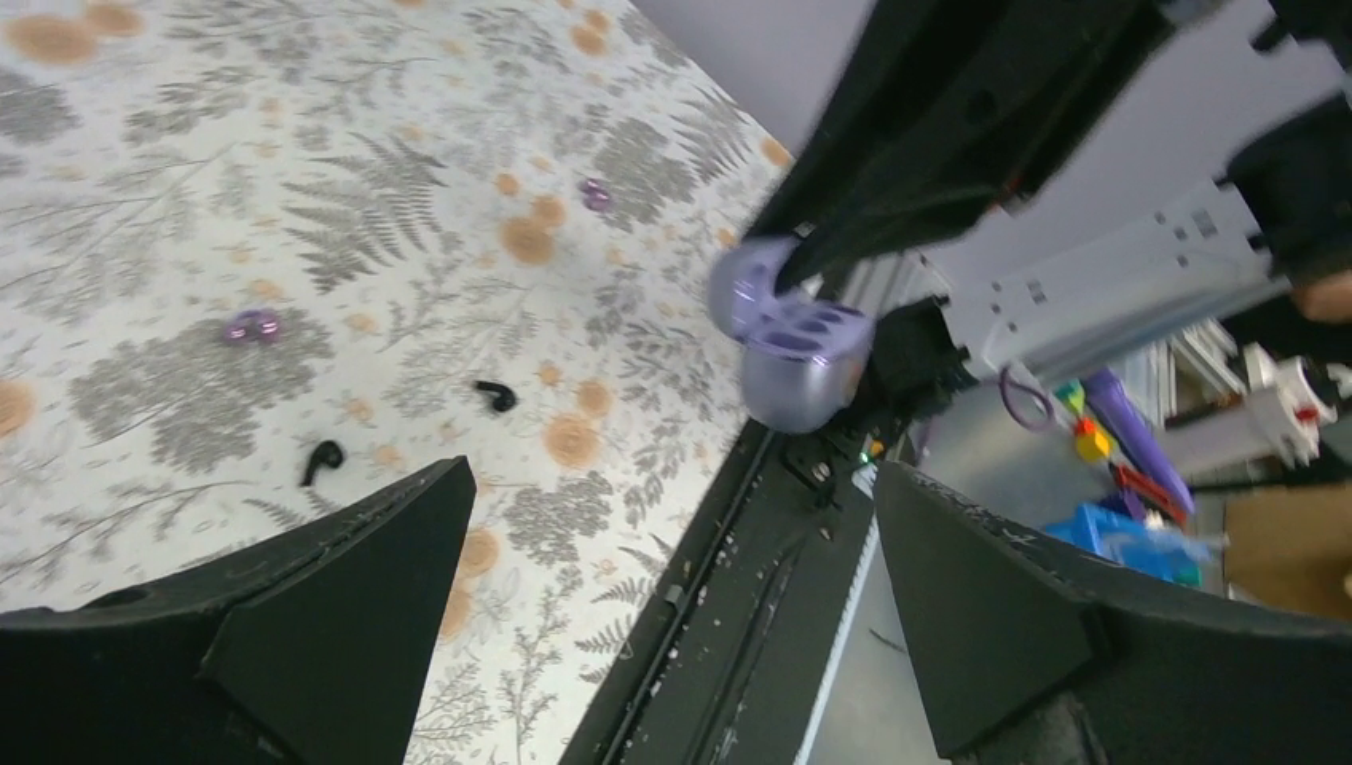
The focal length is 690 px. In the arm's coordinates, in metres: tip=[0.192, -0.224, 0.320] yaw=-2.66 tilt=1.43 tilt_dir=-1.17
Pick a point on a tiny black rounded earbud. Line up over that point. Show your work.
Tiny black rounded earbud: at (504, 399)
Spot straight below the gripper: (401, 666)
Error right in the image ~ 0.032 m
Error up in the image ~ 0.176 m
Image right, in the arm's axes = (cos(yaw), sin(yaw)) = (cos(-2.66), sin(-2.66)) = (-0.886, -0.463)
Image up, in the arm's axes = (-sin(yaw), cos(yaw)) = (0.463, -0.886)
Move = error right * image right + error up * image up = 0.032 * (-0.886, -0.463) + 0.176 * (0.463, -0.886) = (0.053, -0.171) m
Target = tip + move = (0.192, -0.224) + (0.053, -0.171) = (0.245, -0.395) m
Length of the move = sqrt(0.053**2 + (-0.171)**2) = 0.179 m
Lined up before the move (within 0.02 m)? 0.179 >= 0.02, so no
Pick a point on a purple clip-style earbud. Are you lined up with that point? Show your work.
Purple clip-style earbud: at (255, 325)
Spot straight below the gripper: (401, 666)
Error right in the image ~ -0.124 m
Error up in the image ~ 0.181 m
Image right, in the arm's axes = (cos(yaw), sin(yaw)) = (cos(-2.66), sin(-2.66)) = (-0.886, -0.463)
Image up, in the arm's axes = (-sin(yaw), cos(yaw)) = (0.463, -0.886)
Move = error right * image right + error up * image up = -0.124 * (-0.886, -0.463) + 0.181 * (0.463, -0.886) = (0.194, -0.103) m
Target = tip + move = (0.192, -0.224) + (0.194, -0.103) = (0.386, -0.327) m
Length of the move = sqrt(0.194**2 + (-0.103)**2) = 0.220 m
Lined up (within 0.02 m)? 0.220 >= 0.02, so no
